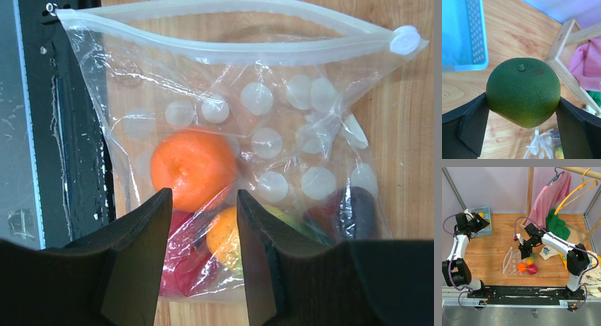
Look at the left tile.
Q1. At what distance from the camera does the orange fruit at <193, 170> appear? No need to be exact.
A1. The camera sees the orange fruit at <193, 170> at a depth of 214 mm.

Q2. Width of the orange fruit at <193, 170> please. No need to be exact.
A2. The width across the orange fruit at <193, 170> works out to 75 mm.

